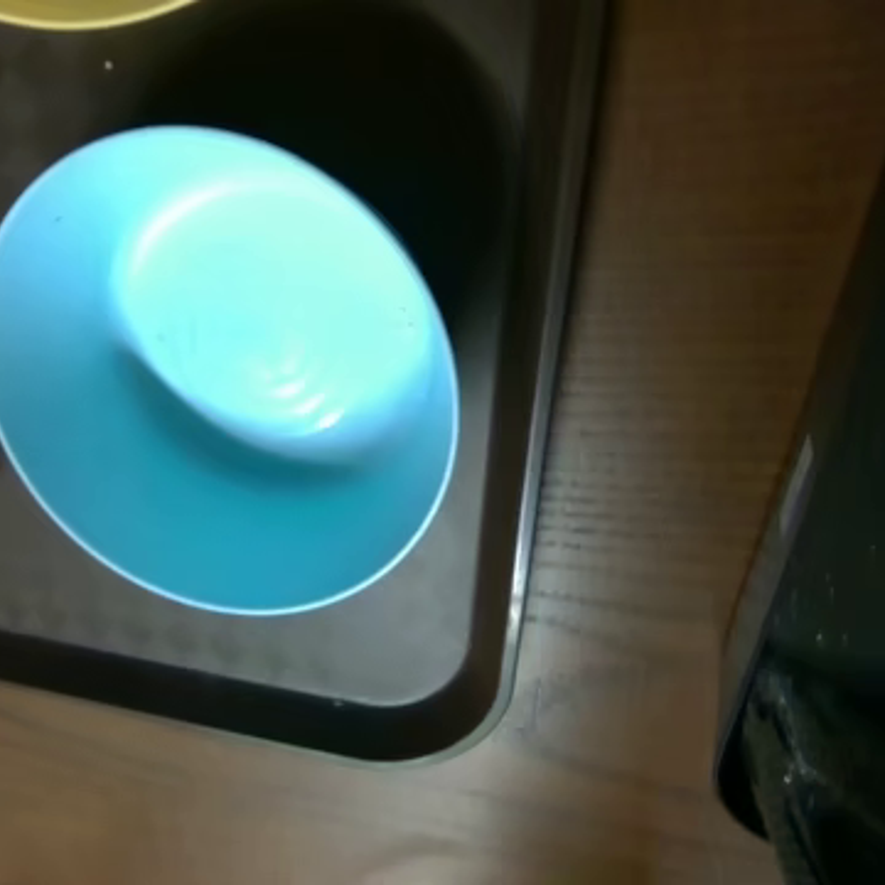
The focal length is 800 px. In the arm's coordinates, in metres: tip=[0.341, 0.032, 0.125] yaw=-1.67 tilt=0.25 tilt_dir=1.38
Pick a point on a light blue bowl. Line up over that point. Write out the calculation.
Light blue bowl: at (254, 532)
Going straight down, the gripper lands at: (440, 437)
Offset right in the image ~ -0.054 m
Offset up in the image ~ -0.045 m
Image right, in the arm's axes = (cos(yaw), sin(yaw)) = (cos(-1.67), sin(-1.67)) = (-0.099, -0.995)
Image up, in the arm's axes = (-sin(yaw), cos(yaw)) = (0.995, -0.099)
Move = offset right * image right + offset up * image up = -0.054 * (-0.099, -0.995) + (-0.045) * (0.995, -0.099) = (-0.039, 0.058) m
Target = tip + move = (0.341, 0.032) + (-0.039, 0.058) = (0.302, 0.090) m
Length of the move = sqrt((-0.039)**2 + 0.058**2) = 0.070 m
Lined up to begin with (within 0.02 m)? 0.070 >= 0.02, so no
